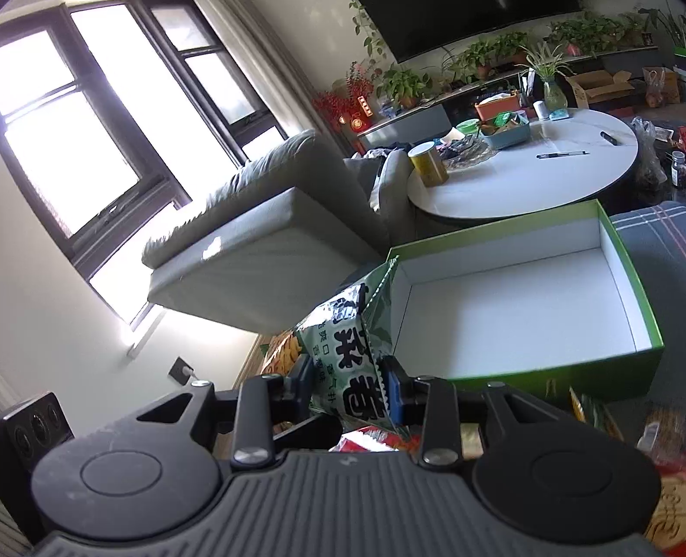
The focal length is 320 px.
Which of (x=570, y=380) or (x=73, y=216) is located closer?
(x=570, y=380)

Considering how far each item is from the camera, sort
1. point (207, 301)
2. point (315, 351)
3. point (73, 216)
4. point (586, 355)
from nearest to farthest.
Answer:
point (315, 351) → point (586, 355) → point (207, 301) → point (73, 216)

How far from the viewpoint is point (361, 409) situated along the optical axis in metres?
0.121

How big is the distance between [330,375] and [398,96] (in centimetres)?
232.3

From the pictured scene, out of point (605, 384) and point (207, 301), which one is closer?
point (605, 384)

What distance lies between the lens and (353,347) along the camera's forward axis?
125 millimetres

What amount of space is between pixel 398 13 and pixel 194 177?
1.765 meters

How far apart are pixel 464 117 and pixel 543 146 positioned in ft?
4.718

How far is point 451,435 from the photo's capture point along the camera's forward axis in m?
0.062

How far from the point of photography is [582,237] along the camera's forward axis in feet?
0.969

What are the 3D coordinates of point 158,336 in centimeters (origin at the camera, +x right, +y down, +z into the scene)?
(-66.6, 20.6, 101.2)

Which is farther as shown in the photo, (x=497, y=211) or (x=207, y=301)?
(x=207, y=301)

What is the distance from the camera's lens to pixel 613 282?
253 millimetres

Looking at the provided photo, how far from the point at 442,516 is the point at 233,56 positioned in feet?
8.109

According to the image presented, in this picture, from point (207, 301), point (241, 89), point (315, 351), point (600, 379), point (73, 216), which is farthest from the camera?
point (241, 89)

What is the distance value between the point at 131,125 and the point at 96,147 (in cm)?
19.6

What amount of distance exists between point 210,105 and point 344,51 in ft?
3.618

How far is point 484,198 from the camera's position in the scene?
69.4 cm

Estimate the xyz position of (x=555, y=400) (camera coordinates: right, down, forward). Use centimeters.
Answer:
(16.1, 9.2, 19.3)

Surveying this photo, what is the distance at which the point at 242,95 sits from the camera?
6.373 feet

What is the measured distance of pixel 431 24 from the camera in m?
1.662

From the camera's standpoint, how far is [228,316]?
0.829 metres

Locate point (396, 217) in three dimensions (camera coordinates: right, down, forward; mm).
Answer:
(138, -157, 817)
